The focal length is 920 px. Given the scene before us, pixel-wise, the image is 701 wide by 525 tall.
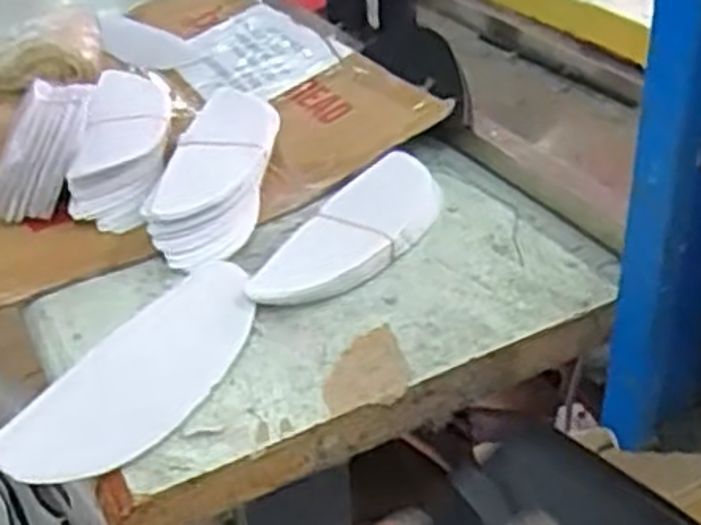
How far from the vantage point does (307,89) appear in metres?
0.93

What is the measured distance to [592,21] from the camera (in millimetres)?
976

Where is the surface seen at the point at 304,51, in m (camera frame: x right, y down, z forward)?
(-0.050, -0.230, 0.995)

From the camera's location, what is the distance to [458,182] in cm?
80.6

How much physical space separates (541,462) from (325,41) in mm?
753

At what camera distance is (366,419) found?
1.925ft

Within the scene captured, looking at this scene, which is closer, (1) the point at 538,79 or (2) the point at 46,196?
(2) the point at 46,196

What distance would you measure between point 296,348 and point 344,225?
0.419 ft

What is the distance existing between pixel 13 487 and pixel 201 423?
0.31 metres

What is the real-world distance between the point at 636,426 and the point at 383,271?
215mm

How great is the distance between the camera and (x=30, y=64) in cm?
99.9

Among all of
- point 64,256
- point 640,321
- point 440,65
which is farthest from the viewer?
point 440,65

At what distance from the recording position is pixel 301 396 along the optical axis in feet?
1.96

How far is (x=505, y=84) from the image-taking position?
943 mm

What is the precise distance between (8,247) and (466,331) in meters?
0.39

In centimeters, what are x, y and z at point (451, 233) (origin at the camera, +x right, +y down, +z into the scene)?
(8.2, -2.4, 74.8)

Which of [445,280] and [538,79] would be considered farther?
[538,79]

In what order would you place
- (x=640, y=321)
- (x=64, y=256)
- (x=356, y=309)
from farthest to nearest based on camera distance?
(x=64, y=256) → (x=356, y=309) → (x=640, y=321)

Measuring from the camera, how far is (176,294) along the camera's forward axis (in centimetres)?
68.7

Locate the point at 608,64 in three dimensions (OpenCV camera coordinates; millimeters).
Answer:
(269, -207, 957)

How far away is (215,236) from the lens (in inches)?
28.31

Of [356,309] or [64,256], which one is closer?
[356,309]

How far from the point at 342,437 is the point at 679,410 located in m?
0.23
